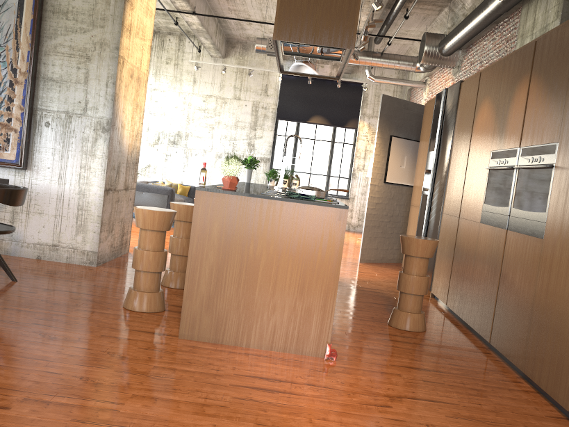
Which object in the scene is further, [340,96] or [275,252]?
[340,96]

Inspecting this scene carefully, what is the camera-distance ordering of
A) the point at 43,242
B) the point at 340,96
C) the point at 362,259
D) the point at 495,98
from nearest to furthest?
the point at 495,98
the point at 43,242
the point at 362,259
the point at 340,96

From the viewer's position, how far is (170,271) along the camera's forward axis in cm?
706

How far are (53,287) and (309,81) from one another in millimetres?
12431

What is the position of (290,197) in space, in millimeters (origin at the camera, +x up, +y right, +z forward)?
(131, 46, 5178)

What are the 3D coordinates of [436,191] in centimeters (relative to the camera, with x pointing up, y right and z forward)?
(32, 223, 908)

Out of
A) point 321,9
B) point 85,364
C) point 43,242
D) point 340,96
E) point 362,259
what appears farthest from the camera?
point 340,96

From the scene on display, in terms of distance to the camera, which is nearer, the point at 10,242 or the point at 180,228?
the point at 180,228

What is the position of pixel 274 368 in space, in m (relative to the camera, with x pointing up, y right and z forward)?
(-1.16, -0.07, 4.60)

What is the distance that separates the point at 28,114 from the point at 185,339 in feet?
13.3

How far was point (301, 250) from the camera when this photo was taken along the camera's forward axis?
16.4ft

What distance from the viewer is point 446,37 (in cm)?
1176

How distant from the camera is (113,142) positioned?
777 centimetres

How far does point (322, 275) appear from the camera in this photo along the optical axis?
500 cm

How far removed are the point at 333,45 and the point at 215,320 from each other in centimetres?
243

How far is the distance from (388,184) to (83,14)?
20.9 feet

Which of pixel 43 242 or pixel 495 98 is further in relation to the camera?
pixel 43 242

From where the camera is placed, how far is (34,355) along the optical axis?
4.21m

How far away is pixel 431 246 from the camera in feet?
20.9

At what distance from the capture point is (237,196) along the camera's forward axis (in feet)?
16.3

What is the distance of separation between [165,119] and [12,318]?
561 inches

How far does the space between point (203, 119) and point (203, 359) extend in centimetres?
1474

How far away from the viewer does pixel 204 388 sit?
4.01m
